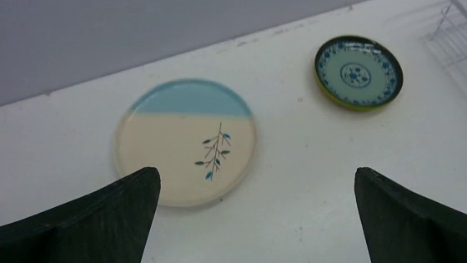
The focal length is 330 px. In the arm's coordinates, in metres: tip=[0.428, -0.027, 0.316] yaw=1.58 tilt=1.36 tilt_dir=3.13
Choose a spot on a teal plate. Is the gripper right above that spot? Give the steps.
Teal plate: at (359, 75)
Spot straight below the gripper: (250, 259)
Gap right in the image ~ 0.179 m
Gap up in the image ~ 0.290 m
Image right, in the arm's axes = (cos(yaw), sin(yaw)) = (cos(1.58), sin(1.58)) = (-0.009, 1.000)
Image up, in the arm's axes = (-sin(yaw), cos(yaw)) = (-1.000, -0.009)
Move = gap right * image right + gap up * image up = 0.179 * (-0.009, 1.000) + 0.290 * (-1.000, -0.009) = (-0.292, 0.176) m
Target = tip + move = (0.428, -0.027) + (-0.292, 0.176) = (0.136, 0.149) m
Length of the move = sqrt((-0.292)**2 + 0.176**2) = 0.341 m
Lined up (within 0.02 m)? 0.341 >= 0.02, so no
